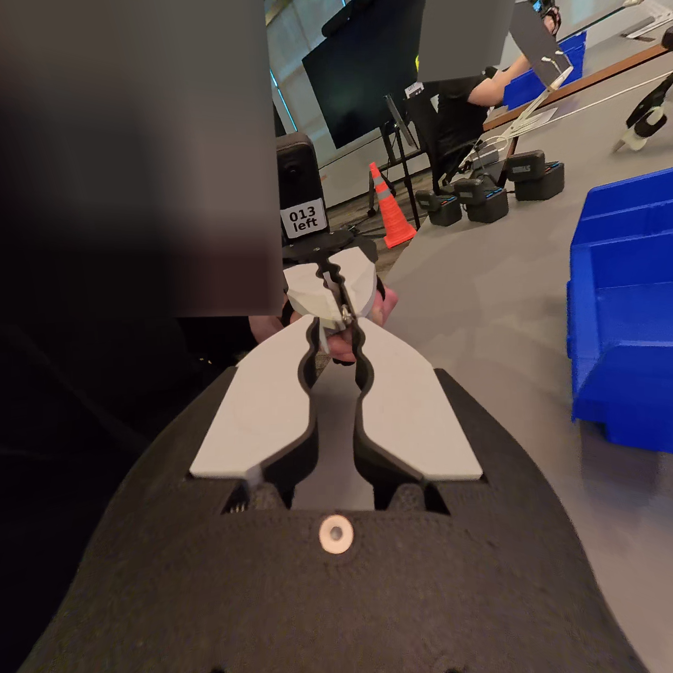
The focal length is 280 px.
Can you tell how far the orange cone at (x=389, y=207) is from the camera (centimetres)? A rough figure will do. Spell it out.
two hundred fifty-two centimetres
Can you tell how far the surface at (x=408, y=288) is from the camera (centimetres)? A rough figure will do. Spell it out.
forty-eight centimetres
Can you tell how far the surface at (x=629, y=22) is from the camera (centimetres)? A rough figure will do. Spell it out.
two hundred eighty-eight centimetres
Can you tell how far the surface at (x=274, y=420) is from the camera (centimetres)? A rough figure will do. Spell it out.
eight centimetres
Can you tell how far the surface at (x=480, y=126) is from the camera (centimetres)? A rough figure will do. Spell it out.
one hundred sixty-six centimetres
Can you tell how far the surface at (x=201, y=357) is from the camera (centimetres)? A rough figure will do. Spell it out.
thirty-eight centimetres
